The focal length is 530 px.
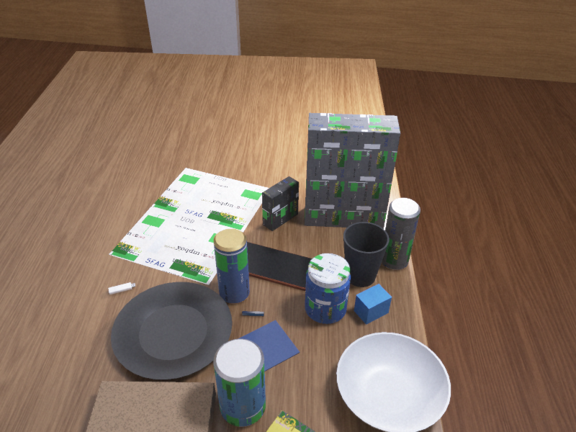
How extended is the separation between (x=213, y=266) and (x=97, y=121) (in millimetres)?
616

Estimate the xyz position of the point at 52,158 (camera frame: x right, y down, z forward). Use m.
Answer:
(-0.548, -0.135, 1.236)

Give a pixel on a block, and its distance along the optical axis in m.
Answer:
(372, 304), 0.865 m

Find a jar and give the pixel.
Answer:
[327, 288]

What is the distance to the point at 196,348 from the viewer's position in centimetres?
84.2

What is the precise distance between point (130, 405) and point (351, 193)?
529 millimetres

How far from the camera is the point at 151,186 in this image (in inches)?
45.61

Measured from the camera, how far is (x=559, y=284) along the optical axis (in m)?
2.173

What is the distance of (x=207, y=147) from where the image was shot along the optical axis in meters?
1.274

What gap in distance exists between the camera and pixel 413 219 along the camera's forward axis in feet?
2.937

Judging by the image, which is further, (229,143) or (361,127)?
(229,143)

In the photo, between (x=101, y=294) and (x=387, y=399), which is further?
(x=101, y=294)

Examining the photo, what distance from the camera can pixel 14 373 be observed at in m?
0.810

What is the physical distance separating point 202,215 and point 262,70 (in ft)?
2.180

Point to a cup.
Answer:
[363,261]

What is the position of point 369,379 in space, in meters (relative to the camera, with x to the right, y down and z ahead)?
(0.123, 0.246, 0.803)

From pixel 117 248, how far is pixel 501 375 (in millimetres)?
1443

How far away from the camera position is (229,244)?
83.4cm

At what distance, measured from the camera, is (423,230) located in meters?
2.408

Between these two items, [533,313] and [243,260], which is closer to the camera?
[243,260]
